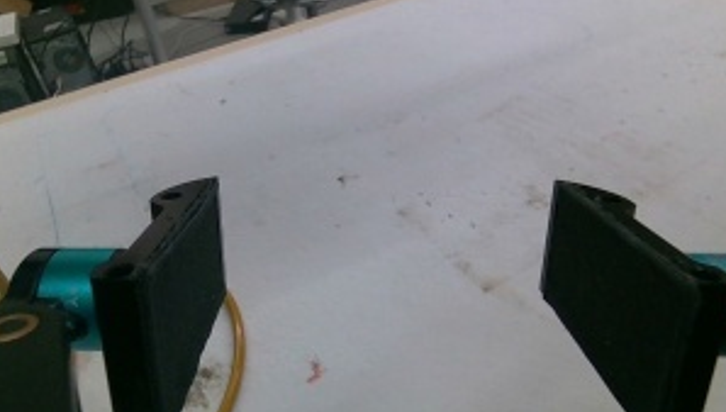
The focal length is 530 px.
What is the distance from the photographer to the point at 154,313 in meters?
0.070

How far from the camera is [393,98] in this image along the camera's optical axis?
415 millimetres

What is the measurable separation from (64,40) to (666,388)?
175.8 cm

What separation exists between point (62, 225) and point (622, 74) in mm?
417

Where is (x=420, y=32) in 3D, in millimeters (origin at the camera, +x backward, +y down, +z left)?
(-513, -168, -55)

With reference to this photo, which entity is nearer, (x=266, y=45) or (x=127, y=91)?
(x=127, y=91)

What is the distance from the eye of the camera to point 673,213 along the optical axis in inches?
11.59

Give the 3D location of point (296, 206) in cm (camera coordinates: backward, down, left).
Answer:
(-32.2, 0.0, 4.1)

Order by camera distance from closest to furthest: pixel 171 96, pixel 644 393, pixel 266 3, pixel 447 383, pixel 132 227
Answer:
1. pixel 644 393
2. pixel 447 383
3. pixel 132 227
4. pixel 171 96
5. pixel 266 3

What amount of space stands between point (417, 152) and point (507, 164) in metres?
0.058

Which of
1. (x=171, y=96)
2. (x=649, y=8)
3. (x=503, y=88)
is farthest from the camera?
(x=649, y=8)

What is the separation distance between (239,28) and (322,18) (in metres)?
1.824

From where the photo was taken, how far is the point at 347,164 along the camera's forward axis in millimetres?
350

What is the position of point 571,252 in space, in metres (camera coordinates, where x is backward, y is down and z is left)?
(-0.099, 0.008, -0.038)

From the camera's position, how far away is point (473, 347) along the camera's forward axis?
0.238 m

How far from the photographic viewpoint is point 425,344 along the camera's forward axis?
0.788ft

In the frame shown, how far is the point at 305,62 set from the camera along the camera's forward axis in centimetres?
48.2

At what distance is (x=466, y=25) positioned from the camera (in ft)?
1.700

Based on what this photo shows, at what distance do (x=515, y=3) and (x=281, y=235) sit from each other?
0.397 metres

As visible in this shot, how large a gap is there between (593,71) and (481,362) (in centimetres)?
29.0

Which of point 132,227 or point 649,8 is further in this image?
point 649,8

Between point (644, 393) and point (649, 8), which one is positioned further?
point (649, 8)

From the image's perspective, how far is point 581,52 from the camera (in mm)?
451
